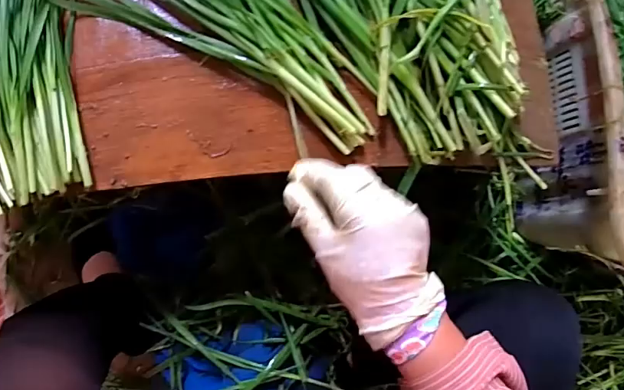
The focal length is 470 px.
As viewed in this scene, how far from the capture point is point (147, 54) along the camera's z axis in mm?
405

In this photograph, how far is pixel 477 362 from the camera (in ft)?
0.991

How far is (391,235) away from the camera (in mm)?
303

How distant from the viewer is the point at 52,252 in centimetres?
71.0

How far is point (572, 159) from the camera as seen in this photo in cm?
59.7

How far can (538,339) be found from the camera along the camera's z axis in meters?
0.375

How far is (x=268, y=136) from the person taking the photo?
41.6 cm

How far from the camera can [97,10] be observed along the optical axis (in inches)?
15.77
